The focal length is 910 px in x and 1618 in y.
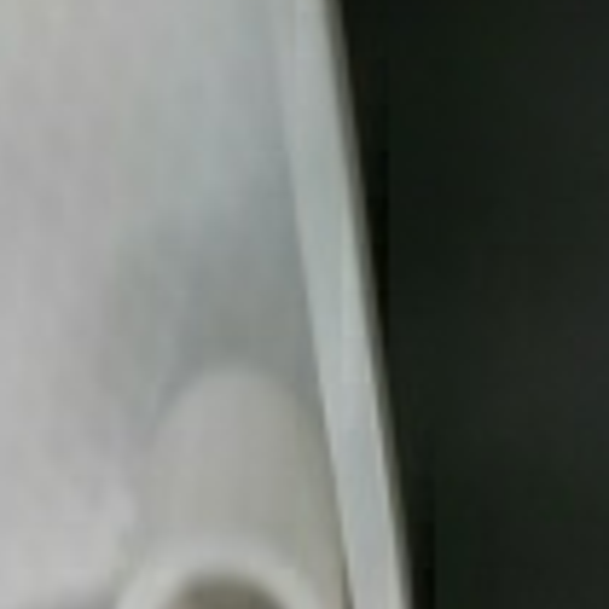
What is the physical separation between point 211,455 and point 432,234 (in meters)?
0.04

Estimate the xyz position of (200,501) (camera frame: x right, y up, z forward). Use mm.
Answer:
(-14, -15, 122)

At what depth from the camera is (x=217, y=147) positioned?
0.14 m

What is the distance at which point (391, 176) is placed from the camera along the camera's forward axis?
0.453ft

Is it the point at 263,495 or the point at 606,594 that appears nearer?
the point at 263,495

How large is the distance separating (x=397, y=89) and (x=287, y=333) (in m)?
0.03

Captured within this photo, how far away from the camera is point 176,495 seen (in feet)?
0.41

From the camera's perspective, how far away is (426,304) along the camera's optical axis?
0.14 metres

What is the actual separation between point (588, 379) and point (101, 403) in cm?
7.8

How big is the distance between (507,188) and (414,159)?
0.01 metres

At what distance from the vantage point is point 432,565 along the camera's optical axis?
0.511 feet

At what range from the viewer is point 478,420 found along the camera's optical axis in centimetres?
14.9

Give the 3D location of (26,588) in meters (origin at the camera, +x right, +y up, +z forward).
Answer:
(-0.047, -0.027, 0.156)

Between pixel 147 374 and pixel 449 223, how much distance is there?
4.9cm

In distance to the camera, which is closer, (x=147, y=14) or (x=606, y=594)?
(x=147, y=14)

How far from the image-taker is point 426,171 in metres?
0.14

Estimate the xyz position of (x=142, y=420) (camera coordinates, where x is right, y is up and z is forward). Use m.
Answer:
(-0.026, -0.010, 0.147)

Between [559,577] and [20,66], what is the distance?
0.10 m

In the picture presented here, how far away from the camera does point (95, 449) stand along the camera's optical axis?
0.488 ft

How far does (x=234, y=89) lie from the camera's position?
0.13 m
